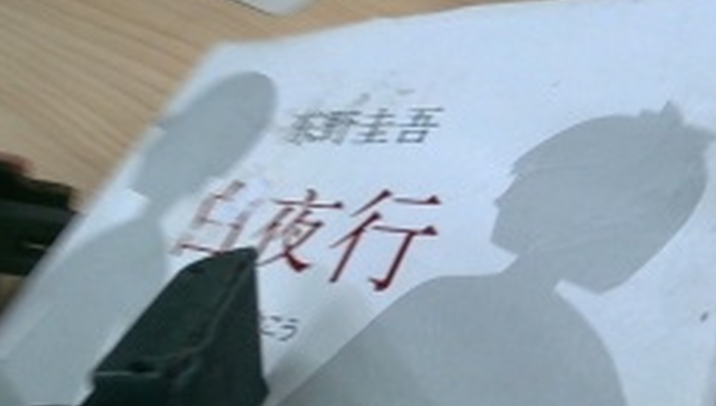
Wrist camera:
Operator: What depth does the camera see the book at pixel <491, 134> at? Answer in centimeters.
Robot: 13.8
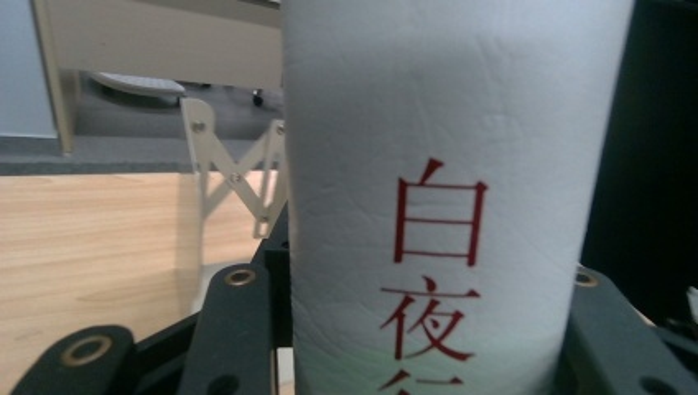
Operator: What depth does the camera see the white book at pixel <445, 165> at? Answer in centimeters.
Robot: 5.1
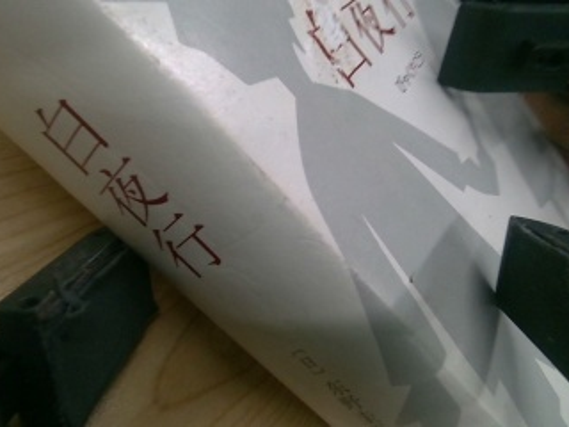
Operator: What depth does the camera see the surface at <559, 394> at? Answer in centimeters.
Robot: 9.6
